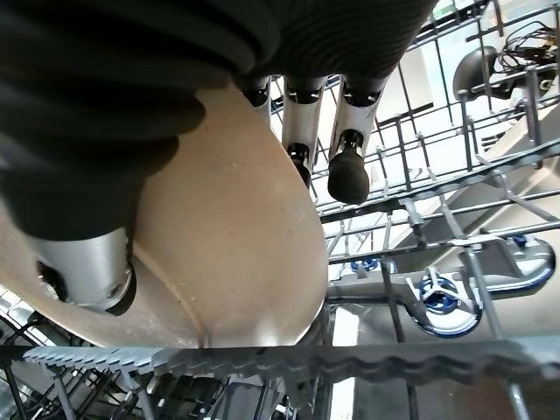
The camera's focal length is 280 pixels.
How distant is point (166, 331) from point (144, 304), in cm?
2.0 centimetres
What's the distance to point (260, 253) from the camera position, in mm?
110 millimetres
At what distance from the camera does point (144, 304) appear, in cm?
12.5 centimetres
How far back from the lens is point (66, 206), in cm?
6.2 centimetres
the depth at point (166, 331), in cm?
13.6 centimetres
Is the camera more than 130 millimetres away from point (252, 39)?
no
